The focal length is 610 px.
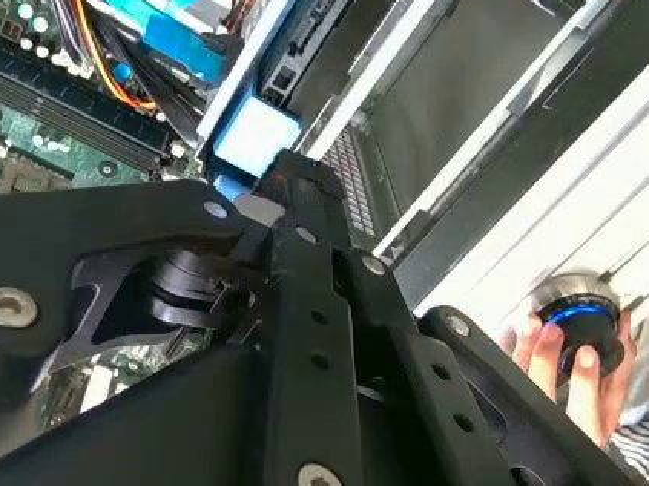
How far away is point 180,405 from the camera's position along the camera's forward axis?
7.3 centimetres

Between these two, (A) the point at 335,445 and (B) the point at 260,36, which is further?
(B) the point at 260,36

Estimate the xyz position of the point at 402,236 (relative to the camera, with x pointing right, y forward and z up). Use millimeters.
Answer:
(28, 228, 2)

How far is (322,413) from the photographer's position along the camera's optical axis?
75mm

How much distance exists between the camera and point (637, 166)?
16.51 inches

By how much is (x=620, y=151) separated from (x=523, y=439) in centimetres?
35.4

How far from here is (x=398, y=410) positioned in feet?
0.31

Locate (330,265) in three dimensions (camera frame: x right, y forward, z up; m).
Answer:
(0.001, 0.114, -0.004)

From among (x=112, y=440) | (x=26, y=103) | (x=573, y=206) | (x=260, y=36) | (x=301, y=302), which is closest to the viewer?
(x=112, y=440)

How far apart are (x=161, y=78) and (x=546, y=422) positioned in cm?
23.8

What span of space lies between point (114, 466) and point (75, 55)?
27.4 centimetres

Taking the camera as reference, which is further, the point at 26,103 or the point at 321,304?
the point at 26,103

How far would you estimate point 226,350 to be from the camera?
0.09 m

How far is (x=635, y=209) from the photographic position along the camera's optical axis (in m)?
0.44

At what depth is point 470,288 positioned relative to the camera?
0.47 meters

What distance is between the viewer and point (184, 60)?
0.504 ft

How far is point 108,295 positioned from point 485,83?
0.20 meters

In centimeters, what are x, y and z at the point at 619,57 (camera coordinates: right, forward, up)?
(8.8, 18.9, 5.6)

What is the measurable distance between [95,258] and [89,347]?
1.9 cm

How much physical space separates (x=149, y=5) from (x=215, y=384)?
117 millimetres

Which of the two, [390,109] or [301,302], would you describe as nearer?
[301,302]

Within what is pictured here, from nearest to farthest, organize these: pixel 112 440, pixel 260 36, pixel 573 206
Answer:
pixel 112 440 < pixel 260 36 < pixel 573 206

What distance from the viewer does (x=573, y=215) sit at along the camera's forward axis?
43.9cm
